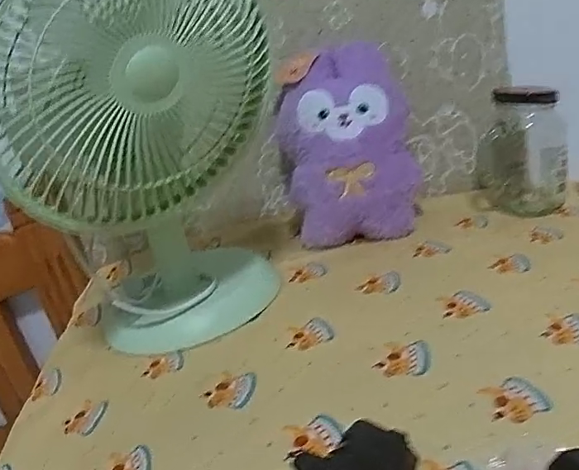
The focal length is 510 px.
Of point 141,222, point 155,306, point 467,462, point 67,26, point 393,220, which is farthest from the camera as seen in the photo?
point 393,220

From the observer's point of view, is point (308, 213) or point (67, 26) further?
point (308, 213)

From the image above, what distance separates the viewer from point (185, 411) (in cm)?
31.5

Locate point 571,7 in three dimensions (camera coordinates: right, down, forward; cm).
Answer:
(33.4, -32.1, 54.3)

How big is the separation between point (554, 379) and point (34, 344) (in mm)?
647

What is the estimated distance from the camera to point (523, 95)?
47.7 centimetres

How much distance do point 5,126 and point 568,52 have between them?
615 mm

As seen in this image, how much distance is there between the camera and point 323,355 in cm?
34.2

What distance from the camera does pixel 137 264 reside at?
0.604 m

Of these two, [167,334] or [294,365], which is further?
[167,334]

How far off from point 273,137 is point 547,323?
38.0 cm

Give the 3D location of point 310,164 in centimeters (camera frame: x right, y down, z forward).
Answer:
(2.0, -7.2, 51.5)

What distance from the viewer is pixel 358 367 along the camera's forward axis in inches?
12.57

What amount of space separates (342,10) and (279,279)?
31.9cm

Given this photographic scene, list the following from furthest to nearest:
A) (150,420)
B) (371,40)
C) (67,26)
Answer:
1. (371,40)
2. (150,420)
3. (67,26)

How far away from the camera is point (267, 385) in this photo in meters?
0.323

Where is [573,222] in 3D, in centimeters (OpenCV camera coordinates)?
(29.3, -2.7, 47.9)

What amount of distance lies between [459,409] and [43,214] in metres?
0.283

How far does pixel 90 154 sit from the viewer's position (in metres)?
0.295

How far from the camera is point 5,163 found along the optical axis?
28.1 centimetres

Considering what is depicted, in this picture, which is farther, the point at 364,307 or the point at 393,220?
the point at 393,220

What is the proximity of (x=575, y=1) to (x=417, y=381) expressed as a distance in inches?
21.76

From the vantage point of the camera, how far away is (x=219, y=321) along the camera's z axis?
41.0cm
